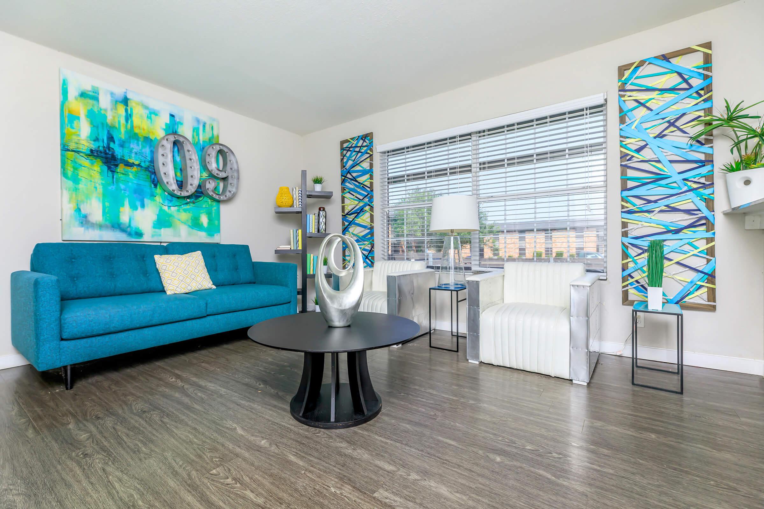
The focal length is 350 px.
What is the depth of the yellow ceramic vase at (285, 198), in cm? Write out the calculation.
Opposite edges: (284, 186), (284, 207)
Physical size ≈ 26.8 cm
Size in the image = 207 - 186 = 21 px
Distance = focal length * physical size / size in the image = 350 * 26.8 / 21 = 446.7 cm
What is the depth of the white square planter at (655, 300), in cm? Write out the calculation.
Opposite edges: (655, 287), (654, 310)
Physical size ≈ 14.8 cm
Size in the image = sqrt((655 - 654)^2 + (310 - 287)^2) = 23 px
Distance = focal length * physical size / size in the image = 350 * 14.8 / 23 = 225.2 cm
